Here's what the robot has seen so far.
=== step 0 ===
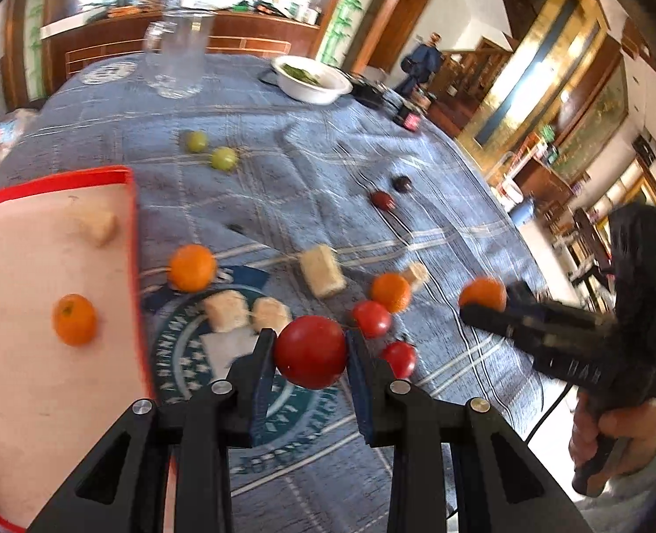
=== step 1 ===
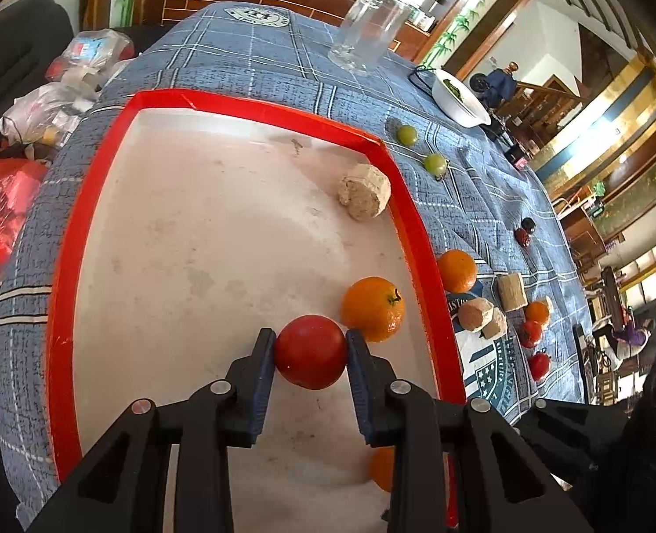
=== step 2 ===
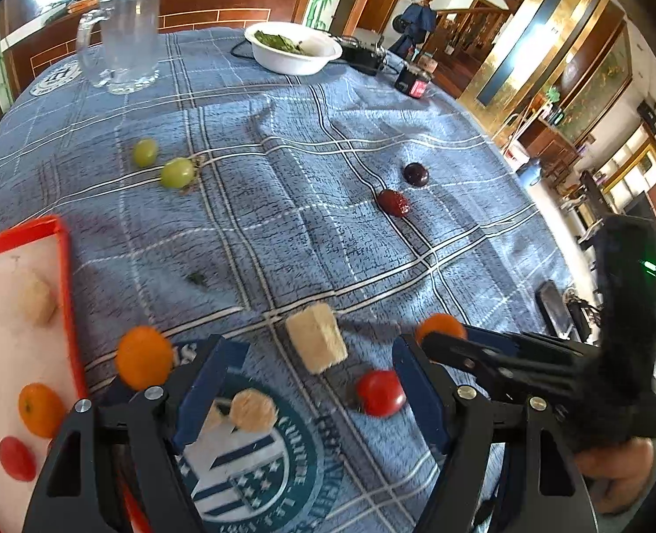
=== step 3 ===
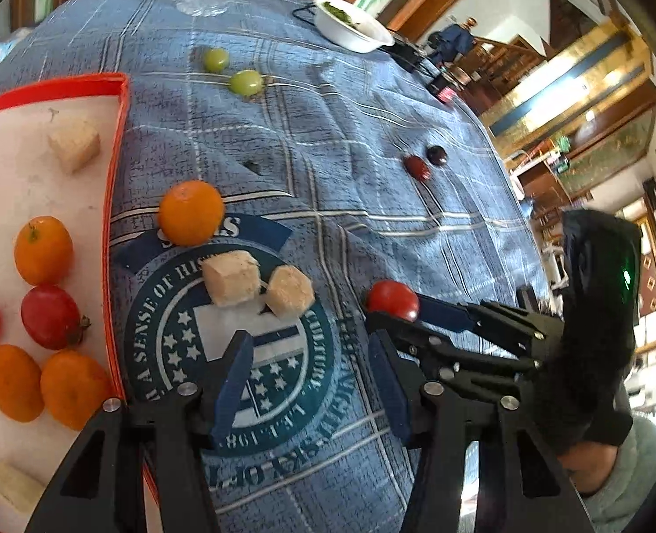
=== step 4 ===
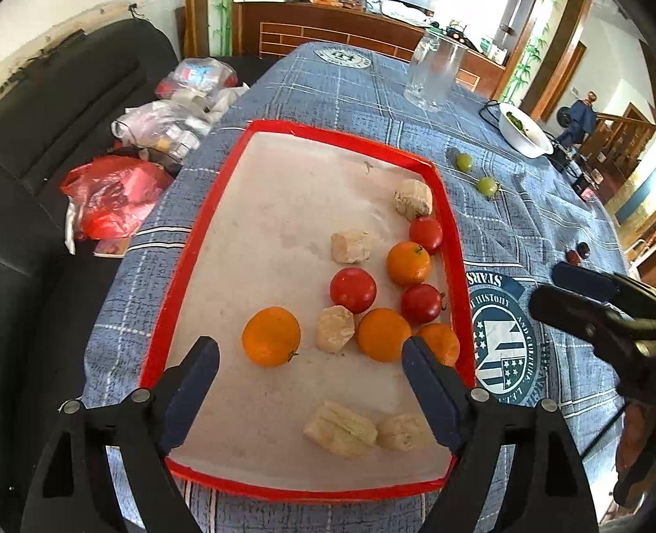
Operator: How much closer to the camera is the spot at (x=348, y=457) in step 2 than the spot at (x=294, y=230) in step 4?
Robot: 75 millimetres
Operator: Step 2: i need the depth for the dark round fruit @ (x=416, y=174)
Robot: 275 millimetres
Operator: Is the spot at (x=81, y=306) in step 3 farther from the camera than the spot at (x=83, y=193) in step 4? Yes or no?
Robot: No
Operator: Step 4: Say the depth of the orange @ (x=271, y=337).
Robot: 143 millimetres
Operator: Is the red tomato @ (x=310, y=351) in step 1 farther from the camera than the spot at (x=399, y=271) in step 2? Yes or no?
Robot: No
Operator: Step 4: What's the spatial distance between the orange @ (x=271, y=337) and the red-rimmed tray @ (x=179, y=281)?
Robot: 70 millimetres
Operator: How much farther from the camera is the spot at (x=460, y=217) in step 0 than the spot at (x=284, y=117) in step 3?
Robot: 198 millimetres
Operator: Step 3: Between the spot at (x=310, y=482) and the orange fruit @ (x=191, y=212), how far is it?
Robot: 166 millimetres
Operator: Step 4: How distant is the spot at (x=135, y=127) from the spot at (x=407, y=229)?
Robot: 754 millimetres
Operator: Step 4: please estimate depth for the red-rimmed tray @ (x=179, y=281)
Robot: 152 millimetres
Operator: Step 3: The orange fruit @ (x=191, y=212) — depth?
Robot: 119 millimetres
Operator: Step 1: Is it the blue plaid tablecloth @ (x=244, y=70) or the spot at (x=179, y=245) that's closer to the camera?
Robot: The spot at (x=179, y=245)
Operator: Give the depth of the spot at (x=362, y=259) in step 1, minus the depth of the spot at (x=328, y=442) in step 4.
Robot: 55 millimetres
